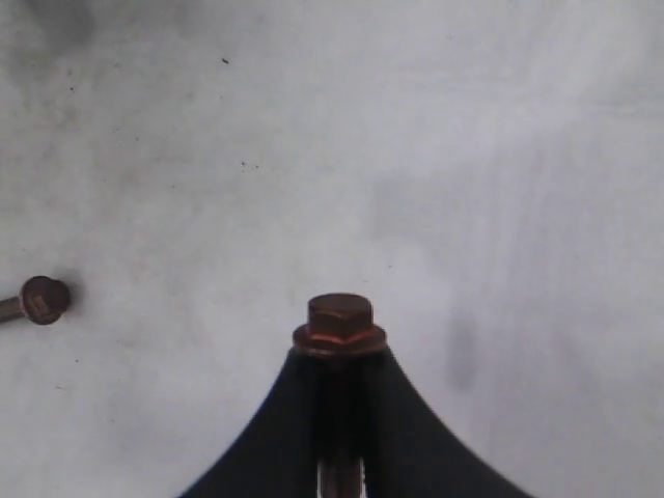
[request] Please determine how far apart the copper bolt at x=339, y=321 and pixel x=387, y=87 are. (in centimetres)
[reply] It's about 12.4 centimetres.
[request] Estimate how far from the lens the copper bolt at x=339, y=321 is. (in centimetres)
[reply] About 10.1 centimetres.
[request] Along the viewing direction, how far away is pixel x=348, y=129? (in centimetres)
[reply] Approximately 20.3 centimetres.
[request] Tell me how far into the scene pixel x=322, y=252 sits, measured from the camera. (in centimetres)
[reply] It's roughly 20.7 centimetres from the lens.
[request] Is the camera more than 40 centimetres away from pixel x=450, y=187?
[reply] No
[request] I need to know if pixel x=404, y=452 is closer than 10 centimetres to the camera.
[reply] Yes
